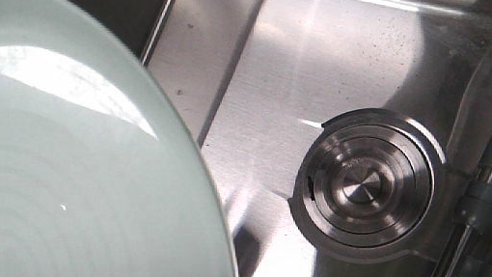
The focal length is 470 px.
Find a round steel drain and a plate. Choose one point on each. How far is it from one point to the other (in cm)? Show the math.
Round steel drain: at (364, 189), depth ≈ 40.4 cm
Plate: at (78, 236), depth ≈ 15.7 cm
Difference across the image ≈ 16.1 cm
Depth difference = 40.4 − 15.7 = 24.7 cm
Straight-line distance = √(difference across the image² + depth difference²) = √(16.1² + 24.7²) = 29.5 cm
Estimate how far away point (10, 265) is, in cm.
16.5
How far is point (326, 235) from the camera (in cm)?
41.2
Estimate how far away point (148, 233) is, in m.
0.151
